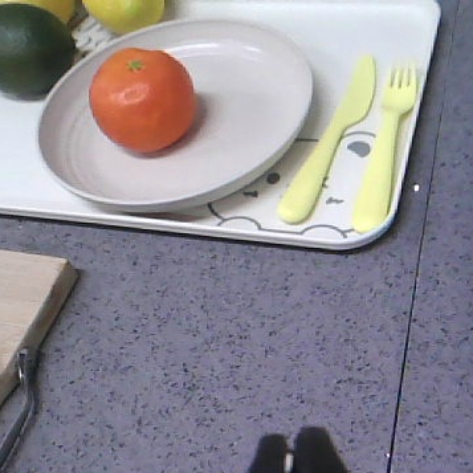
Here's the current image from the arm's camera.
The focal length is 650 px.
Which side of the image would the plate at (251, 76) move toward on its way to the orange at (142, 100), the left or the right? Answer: left
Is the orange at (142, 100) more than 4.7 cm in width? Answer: Yes
